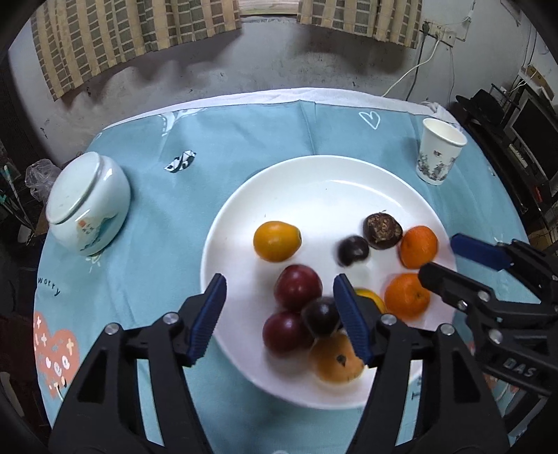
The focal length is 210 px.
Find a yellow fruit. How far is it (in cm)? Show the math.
Position in the image: (276, 241)
Endpoints: (252, 242), (301, 242)
Size in pixels = 301 - 252 = 49 px
Physical size ≈ 4.2 cm
Distance = focal length × physical size / size in pixels = 210 × 4.2 / 49 = 18.0 cm
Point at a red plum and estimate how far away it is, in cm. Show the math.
Position in the image: (297, 287)
Endpoints: (276, 302), (315, 272)
Size in pixels = √((315 - 276)² + (302 - 272)²) = 49 px
Physical size ≈ 3.8 cm
Distance = focal length × physical size / size in pixels = 210 × 3.8 / 49 = 16.3 cm
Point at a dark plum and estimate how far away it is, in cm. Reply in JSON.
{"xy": [321, 316], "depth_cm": 12.9}
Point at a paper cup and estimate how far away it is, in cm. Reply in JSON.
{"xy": [438, 155], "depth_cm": 21.9}
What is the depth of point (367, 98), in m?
0.352
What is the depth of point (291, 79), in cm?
73.4
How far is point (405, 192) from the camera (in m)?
0.217
